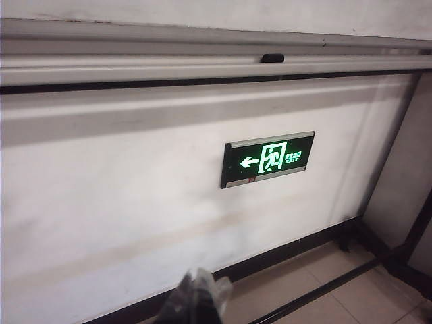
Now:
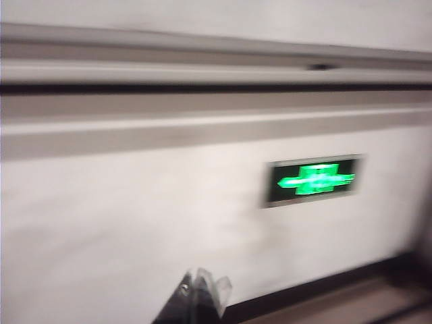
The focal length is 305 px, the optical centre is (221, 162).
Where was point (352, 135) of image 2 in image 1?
[305, 114]
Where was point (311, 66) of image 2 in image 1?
[258, 58]
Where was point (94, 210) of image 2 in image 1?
[42, 201]
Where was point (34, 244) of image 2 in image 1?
out of view
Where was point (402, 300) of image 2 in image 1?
[349, 262]
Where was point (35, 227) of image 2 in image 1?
out of view
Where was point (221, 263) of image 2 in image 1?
[181, 242]
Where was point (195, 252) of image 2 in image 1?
[154, 234]
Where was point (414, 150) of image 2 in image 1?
[362, 126]
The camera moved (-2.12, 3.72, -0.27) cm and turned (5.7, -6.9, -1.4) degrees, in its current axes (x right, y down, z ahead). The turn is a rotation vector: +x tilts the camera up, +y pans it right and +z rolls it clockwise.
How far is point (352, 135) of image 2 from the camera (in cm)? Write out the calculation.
Match in image 1: (305, 114)
Lens distortion: small
Without the rotation = (305, 114) rotated by (-5.7, 6.9, 1.4) degrees = (346, 146)
Disparity in y = 146 - 135 = 11 px
Pixels from centre = 146 - 162 = -16 px
Depth = (focal length × move down - pixels from centre × move ahead) / disparity = (305 × 3.72 - (-16) × (-0.27)) / 11 = (1134.6 - 4.32) / 11 = 1130.28 / 11 = 102.8 cm
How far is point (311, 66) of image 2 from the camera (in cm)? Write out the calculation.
Match in image 1: (258, 58)
Lens distortion: small
Without the rotation = (258, 58) rotated by (-5.7, 6.9, 1.4) degrees = (297, 90)
Disparity in y = 90 - 66 = 24 px
Pixels from centre = 90 - 162 = -72 px
Depth = (focal length × move down - pixels from centre × move ahead) / disparity = (305 × 3.72 - (-72) × (-0.27)) / 24 = (1134.6 - 19.44) / 24 = 1115.16 / 24 = 46.5 cm
